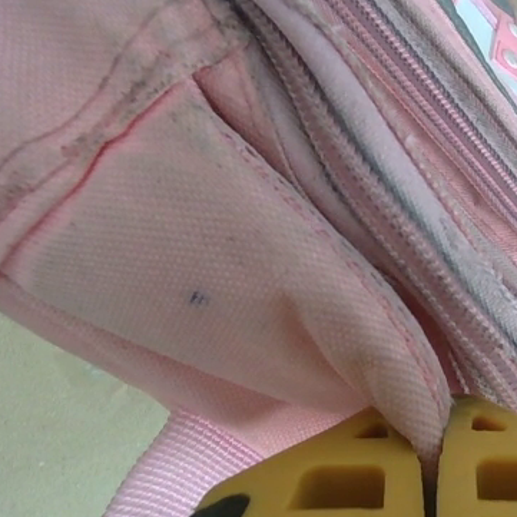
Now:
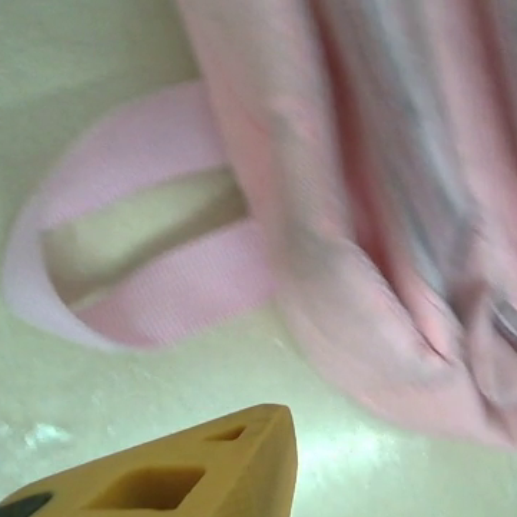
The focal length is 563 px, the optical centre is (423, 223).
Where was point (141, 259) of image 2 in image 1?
out of view
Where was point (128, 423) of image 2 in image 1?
out of view
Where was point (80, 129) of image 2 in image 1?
out of view
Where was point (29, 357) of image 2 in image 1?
out of view
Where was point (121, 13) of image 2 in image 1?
out of view
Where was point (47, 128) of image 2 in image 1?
out of view
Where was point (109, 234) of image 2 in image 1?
out of view
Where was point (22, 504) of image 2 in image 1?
on the gripper
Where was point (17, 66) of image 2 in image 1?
out of view
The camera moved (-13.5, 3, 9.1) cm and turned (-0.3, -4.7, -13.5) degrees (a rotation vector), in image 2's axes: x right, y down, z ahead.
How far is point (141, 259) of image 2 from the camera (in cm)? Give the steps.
Match in image 1: out of view, so can't triangulate
Depth by eye ≈ 16.5 cm
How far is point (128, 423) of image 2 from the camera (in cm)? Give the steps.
Match in image 1: out of view, so can't triangulate
Depth by eye ≈ 16.6 cm
